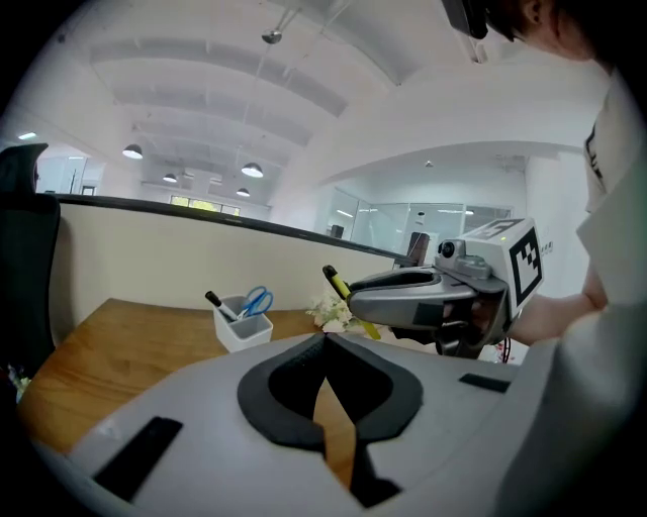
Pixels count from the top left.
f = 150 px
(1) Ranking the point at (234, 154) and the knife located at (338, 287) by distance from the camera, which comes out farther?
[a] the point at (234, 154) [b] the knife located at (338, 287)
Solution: [a] the point at (234, 154)
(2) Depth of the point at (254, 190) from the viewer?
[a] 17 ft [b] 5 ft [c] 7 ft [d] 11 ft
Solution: [a] 17 ft
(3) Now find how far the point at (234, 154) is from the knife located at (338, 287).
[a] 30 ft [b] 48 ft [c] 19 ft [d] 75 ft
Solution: [c] 19 ft
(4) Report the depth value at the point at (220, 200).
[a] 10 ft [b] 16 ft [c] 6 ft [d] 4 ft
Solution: [b] 16 ft
